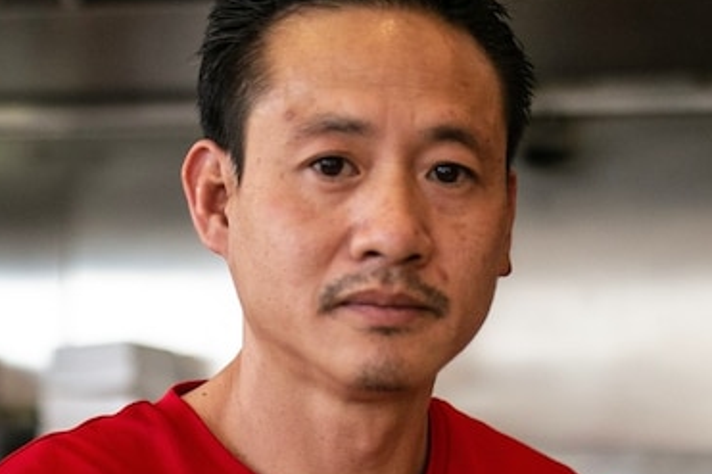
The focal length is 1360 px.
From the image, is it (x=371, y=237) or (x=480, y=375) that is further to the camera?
(x=480, y=375)

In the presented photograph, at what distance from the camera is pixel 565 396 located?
236 centimetres

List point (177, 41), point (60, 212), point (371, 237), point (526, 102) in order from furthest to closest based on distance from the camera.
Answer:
1. point (60, 212)
2. point (177, 41)
3. point (526, 102)
4. point (371, 237)

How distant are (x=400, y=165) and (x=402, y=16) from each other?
12 cm

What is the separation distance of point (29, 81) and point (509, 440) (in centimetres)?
146

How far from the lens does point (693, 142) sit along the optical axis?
237 cm

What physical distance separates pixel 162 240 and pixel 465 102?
5.01ft

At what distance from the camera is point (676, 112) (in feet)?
7.75

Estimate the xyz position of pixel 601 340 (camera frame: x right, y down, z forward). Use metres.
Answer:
(0.42, 0.18, 2.36)

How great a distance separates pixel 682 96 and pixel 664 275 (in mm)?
301

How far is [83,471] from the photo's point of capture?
3.23 feet

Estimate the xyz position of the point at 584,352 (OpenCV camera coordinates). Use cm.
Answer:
(39, 20, 236)

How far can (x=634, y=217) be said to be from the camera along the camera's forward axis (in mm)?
2376

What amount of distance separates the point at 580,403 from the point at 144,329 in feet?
2.58

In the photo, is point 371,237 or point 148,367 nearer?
point 371,237

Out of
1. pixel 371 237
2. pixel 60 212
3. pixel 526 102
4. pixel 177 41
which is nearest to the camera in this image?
pixel 371 237

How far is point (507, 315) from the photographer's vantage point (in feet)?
7.84

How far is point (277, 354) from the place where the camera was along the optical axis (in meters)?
1.03

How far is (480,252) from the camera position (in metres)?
1.00

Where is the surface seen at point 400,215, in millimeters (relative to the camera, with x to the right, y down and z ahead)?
(30, -14, 954)

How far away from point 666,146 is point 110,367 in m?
1.02

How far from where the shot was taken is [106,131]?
2503 mm

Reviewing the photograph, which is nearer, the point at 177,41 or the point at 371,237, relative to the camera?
the point at 371,237
